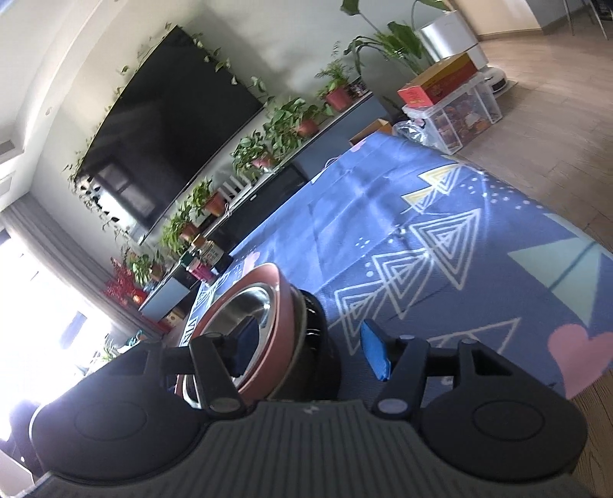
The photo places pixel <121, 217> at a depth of 1.8 m.
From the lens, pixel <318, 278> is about 0.3 m away.
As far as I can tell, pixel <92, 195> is 1.7 m from the camera.
